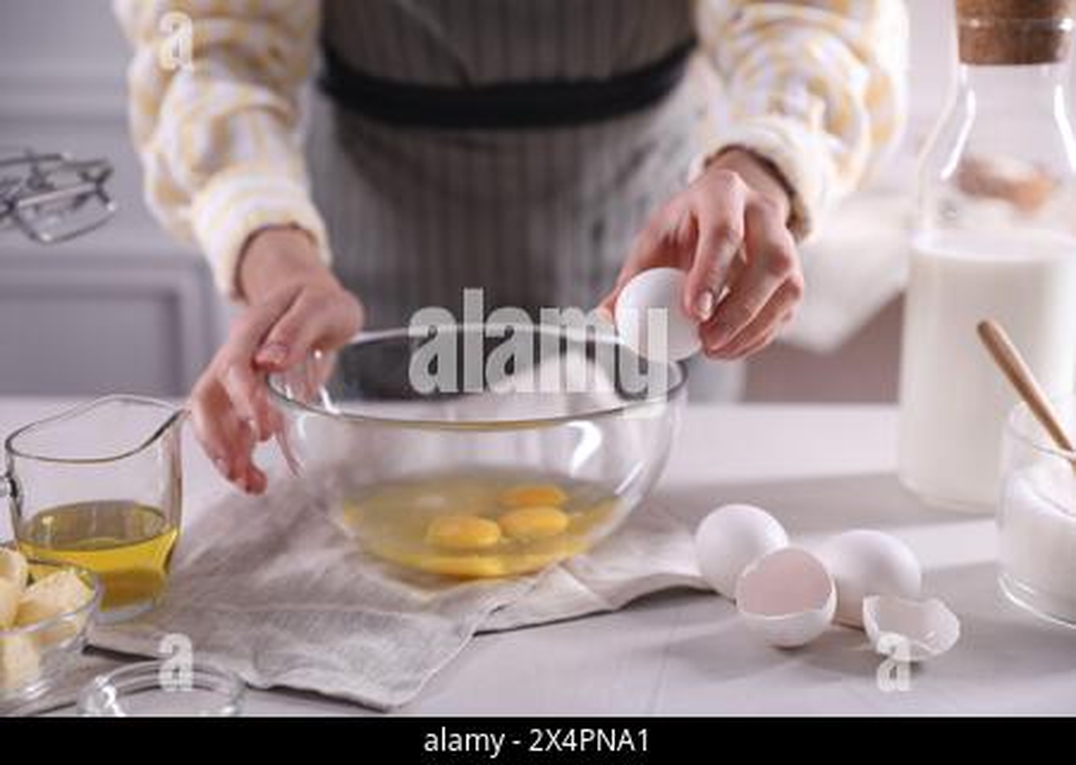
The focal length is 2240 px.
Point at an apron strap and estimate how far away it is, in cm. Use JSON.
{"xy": [500, 96], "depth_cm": 182.7}
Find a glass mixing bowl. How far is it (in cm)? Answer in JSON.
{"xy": [481, 441], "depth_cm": 130.5}
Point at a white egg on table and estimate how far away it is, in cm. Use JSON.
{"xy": [869, 570], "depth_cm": 127.4}
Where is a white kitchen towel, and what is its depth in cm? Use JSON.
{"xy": [369, 606], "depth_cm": 129.4}
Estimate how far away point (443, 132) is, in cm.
185.8
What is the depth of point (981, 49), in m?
1.384
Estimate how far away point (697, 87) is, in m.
1.985
